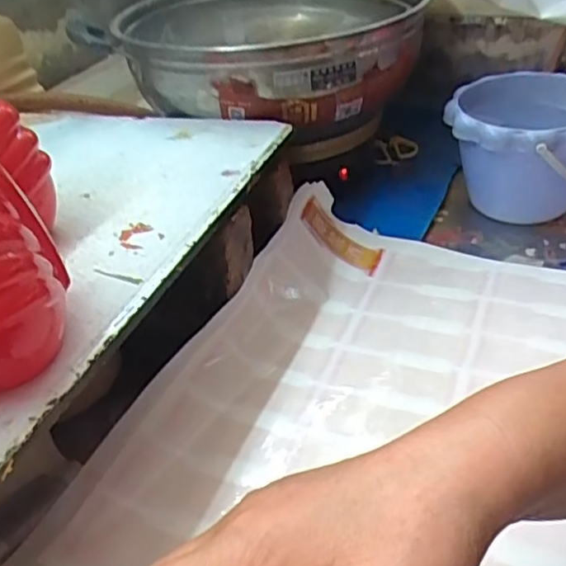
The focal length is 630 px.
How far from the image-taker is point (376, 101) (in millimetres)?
644

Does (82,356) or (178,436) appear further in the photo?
(178,436)

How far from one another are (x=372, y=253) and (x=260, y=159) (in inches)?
6.40

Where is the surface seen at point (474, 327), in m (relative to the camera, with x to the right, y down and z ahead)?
(0.157, 0.037, 0.517)

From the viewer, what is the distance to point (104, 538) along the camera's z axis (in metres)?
0.387

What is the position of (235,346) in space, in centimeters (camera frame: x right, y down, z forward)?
(-3.7, 5.0, 49.4)

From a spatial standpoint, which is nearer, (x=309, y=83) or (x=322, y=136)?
(x=309, y=83)

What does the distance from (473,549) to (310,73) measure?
1.419 ft

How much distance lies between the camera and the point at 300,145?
2.061 feet

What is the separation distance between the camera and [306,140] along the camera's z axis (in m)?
0.621

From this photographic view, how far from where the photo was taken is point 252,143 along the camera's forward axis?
1.734 ft

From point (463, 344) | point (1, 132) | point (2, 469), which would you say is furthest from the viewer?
point (463, 344)

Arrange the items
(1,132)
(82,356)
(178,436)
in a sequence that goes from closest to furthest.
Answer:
(82,356), (1,132), (178,436)

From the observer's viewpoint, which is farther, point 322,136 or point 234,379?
point 322,136

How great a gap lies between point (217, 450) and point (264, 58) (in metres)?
0.318

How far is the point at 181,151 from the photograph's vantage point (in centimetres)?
53.4

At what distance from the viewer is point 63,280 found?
349 millimetres

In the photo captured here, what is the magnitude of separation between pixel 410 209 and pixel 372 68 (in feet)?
0.660

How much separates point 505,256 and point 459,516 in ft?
1.459

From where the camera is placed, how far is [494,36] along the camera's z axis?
797 millimetres

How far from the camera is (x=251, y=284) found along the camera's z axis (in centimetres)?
51.6

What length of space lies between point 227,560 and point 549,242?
19.95 inches

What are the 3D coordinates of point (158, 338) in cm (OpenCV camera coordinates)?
(-10.6, 4.8, 54.7)
